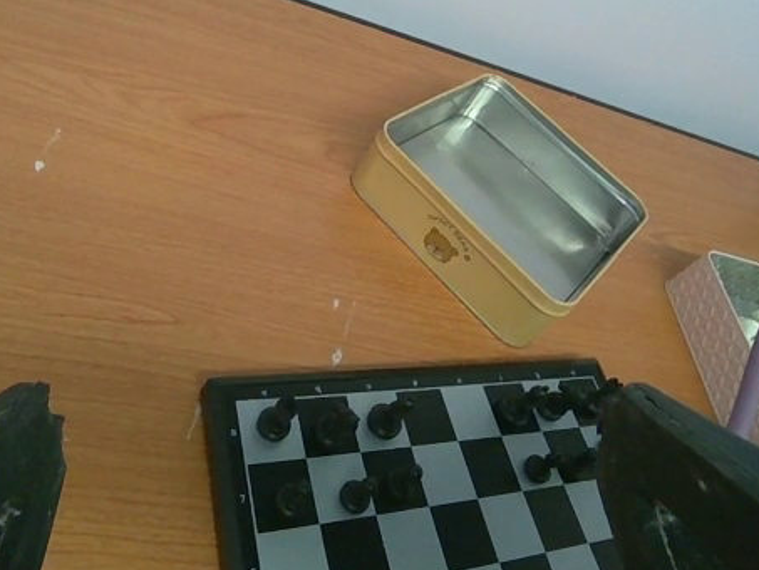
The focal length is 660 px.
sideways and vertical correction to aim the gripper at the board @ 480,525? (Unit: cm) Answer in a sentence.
Move the gripper 8.0 cm to the right and 23.5 cm down.
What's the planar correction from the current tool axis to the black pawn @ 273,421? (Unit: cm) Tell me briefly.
You'd move 2.8 cm to the left and 17.0 cm down.
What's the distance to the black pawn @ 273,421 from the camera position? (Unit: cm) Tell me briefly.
Maybe 32.5 cm.
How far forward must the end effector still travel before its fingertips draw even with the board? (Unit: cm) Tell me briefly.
Something like 16.7 cm.
